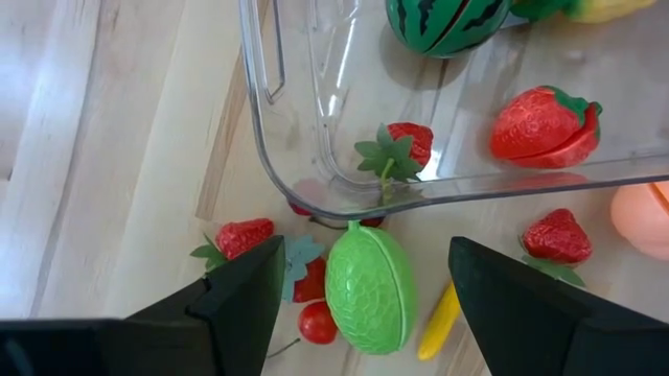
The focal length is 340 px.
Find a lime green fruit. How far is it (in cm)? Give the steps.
Position in the image: (370, 288)
Opposite edges: (370, 228), (370, 353)
Size in pixels = 353 - 228 = 125 px
Physical size ~ 6.6 cm
Depth = focal length * physical size / size in pixels = 340 * 6.6 / 125 = 18.0 cm
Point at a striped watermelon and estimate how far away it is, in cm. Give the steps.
Position in the image: (442, 27)
Opposite edges: (393, 29), (497, 29)
Size in pixels = 497 - 393 = 104 px
Physical size ~ 5.2 cm
Depth = focal length * physical size / size in pixels = 340 * 5.2 / 104 = 17.0 cm
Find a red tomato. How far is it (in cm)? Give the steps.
Position in the image: (317, 325)
Opposite edges: (308, 305), (325, 344)
Size in pixels = sqrt((325 - 308)**2 + (344 - 305)**2) = 43 px
Physical size ~ 2.5 cm
Depth = focal length * physical size / size in pixels = 340 * 2.5 / 43 = 19.8 cm
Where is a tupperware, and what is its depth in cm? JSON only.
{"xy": [340, 81], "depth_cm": 21.7}
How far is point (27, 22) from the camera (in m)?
0.23
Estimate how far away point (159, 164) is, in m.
0.22
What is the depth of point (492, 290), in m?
0.08
